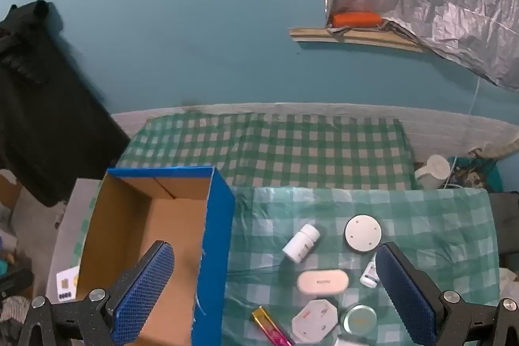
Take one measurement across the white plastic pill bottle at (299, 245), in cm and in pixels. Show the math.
Physical size ≈ 6.0 cm
Endpoints: (289, 258), (315, 227)
Apparent size = √((315 − 289)² + (258 − 227)²) = 40 px
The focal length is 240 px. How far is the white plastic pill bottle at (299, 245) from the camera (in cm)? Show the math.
Depth = focal length × physical size ÷ apparent size = 240 × 6.0 ÷ 40 = 36.0 cm
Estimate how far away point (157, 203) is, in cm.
44.7
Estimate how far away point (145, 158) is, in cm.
97.3
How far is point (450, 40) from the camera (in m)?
0.50
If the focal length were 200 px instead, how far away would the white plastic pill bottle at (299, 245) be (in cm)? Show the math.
Depth = focal length × physical size ÷ apparent size = 200 × 6.0 ÷ 40 = 30.0 cm
